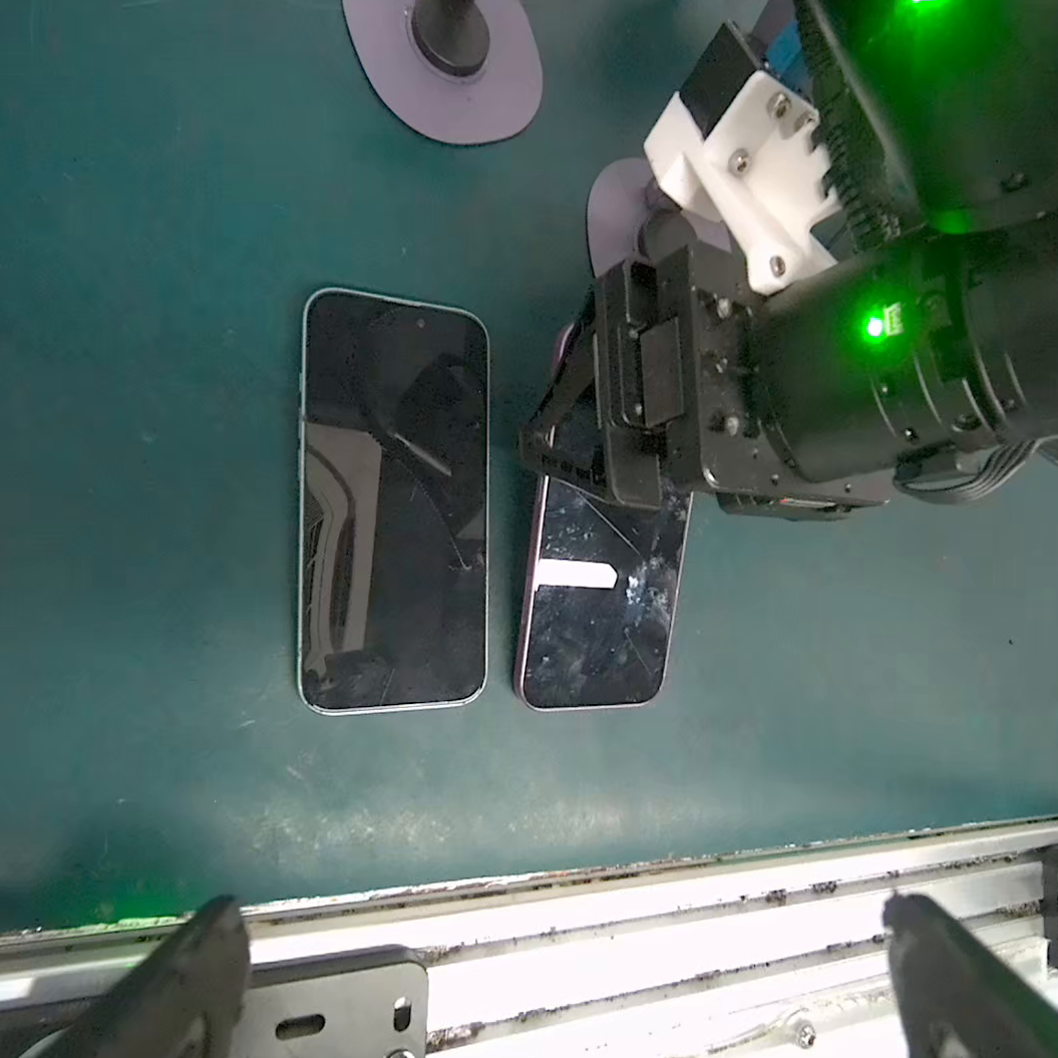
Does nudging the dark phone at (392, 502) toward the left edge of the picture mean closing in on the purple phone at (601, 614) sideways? No
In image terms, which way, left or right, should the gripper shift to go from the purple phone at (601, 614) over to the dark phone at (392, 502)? Left
